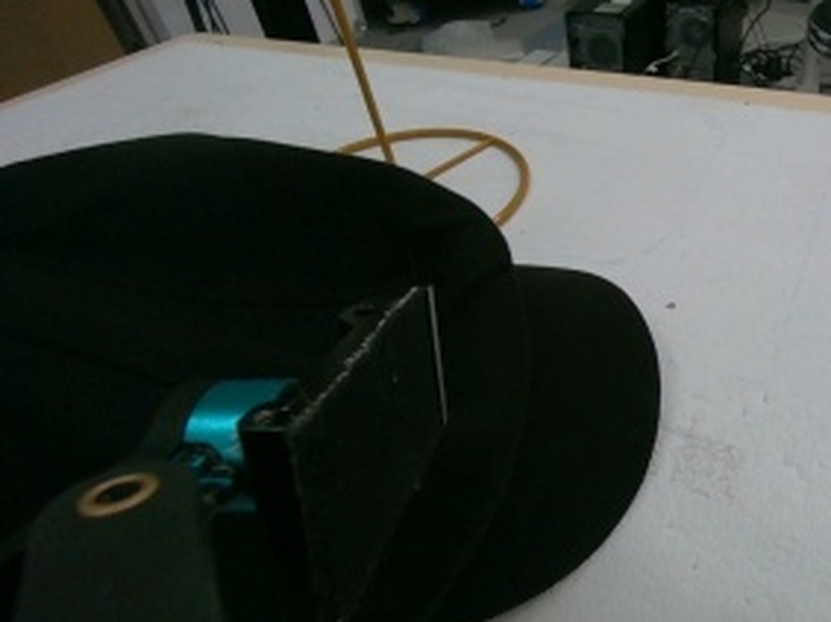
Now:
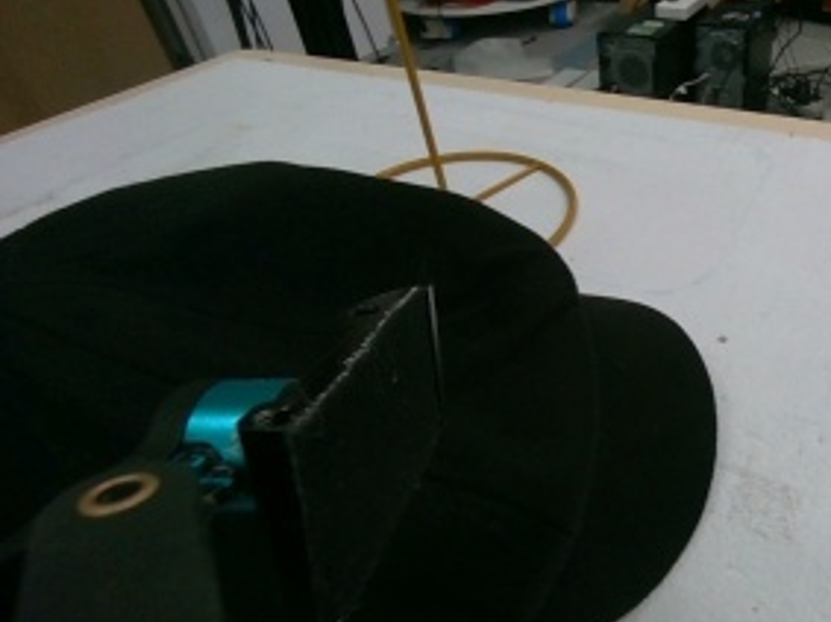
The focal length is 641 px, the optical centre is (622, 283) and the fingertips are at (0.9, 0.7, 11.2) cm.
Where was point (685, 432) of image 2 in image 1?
[627, 397]
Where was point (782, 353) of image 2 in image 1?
[730, 317]
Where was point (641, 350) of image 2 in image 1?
[581, 316]
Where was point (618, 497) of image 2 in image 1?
[558, 462]
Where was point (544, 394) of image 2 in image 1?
[472, 359]
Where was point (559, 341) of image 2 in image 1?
[488, 307]
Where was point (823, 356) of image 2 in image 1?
[771, 319]
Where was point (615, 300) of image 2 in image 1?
[562, 271]
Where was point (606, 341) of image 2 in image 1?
[541, 308]
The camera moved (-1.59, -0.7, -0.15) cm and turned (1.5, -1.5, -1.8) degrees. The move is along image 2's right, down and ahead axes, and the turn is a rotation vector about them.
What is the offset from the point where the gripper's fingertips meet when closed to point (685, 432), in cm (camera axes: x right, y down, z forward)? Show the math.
In image 1: (627, 397)
Lens distortion: small
Without the rotation = (627, 397) rotated by (-1.5, 1.5, 1.8) degrees = (640, 415)
Parallax in x = 640 − 685 = -45 px
Pixels from centre = 640 − 622 = 18 px
Depth = (focal length × move right − pixels from centre × move ahead) / parallax = (641 × (-1.59) − 18 × (-0.15)) / (-45) = (-1019.19 − (-2.7)) / (-45) = -1016.49 / (-45) = 22.6 cm
Right of the camera = (x − centre x) × depth / focal length = (685 − 622) × 22.6 / 641 = 2.2 cm
Down from the camera = (y − centre y) × depth / focal length = (432 − 283) × 22.6 / 641 = 5.3 cm
From the fingertips = (right, down, depth) − fingertips = (2.2, 5.3, 22.6) − (0.9, 0.7, 11.2) = (1.3, 4.6, 11.4) cm
If I closed now, would that point be between the fingertips? no
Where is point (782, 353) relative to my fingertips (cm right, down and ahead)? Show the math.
In image 1: (730, 317)
Lens distortion: small
Without the rotation = (730, 317) rotated by (-1.5, 1.5, 1.8) degrees = (746, 338)
Parallax in x = 746 − 782 = -36 px
Pixels from centre = 746 − 622 = 124 px
Depth = (focal length × move right − pixels from centre × move ahead) / parallax = (641 × (-1.59) − 124 × (-0.15)) / (-36) = (-1019.19 − (-18.6)) / (-36) = -1000.59 / (-36) = 27.8 cm
Right of the camera = (x − centre x) × depth / focal length = (782 − 622) × 27.8 / 641 = 6.9 cm
Down from the camera = (y − centre y) × depth / focal length = (353 − 283) × 27.8 / 641 = 3.0 cm
From the fingertips = (right, down, depth) − fingertips = (6.9, 3.0, 27.8) − (0.9, 0.7, 11.2) = (6.0, 2.3, 16.6) cm
If I closed now, would that point be between the fingertips? no
